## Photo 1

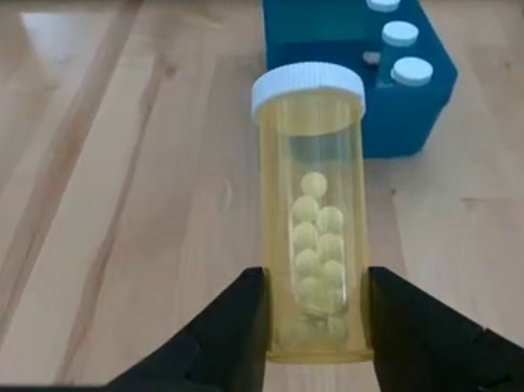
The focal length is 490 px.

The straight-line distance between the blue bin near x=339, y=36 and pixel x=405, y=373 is 42.3 centimeters.
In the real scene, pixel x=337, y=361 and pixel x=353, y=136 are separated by 4.8 centimeters, point to point.
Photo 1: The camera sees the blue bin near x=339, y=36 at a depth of 45.8 centimeters.
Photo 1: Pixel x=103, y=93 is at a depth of 42.6 centimeters.
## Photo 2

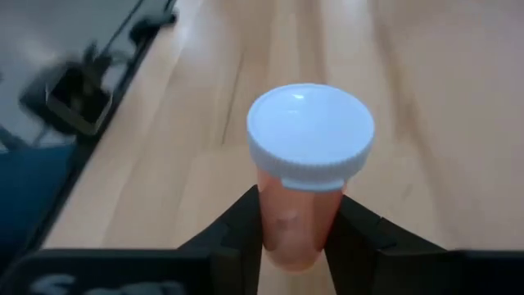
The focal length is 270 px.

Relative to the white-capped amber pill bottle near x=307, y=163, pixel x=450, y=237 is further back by 6.4 centimeters.
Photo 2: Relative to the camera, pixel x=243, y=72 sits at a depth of 22.1 centimeters.
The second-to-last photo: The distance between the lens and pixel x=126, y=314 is 27.9 centimeters.
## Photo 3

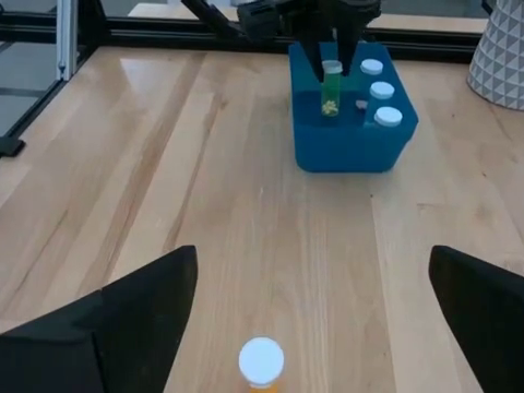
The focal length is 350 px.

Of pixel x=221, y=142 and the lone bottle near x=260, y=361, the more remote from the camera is pixel x=221, y=142.
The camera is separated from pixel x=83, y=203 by 36.4 centimeters.
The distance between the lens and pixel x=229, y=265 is 31.2 centimeters.
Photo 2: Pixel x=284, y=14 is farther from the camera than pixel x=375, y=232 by 19.6 centimeters.
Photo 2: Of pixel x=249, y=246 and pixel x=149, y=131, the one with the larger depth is pixel x=149, y=131.
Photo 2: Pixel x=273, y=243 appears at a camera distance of 8.6 centimeters.
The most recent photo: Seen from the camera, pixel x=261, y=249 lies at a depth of 32.3 centimeters.
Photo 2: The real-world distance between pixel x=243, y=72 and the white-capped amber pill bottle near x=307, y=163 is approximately 18.5 centimeters.
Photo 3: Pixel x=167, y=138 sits 43.4 centimeters from the camera.
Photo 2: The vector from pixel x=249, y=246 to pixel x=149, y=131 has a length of 16.8 centimeters.
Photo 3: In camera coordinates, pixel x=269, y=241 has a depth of 32.8 centimeters.
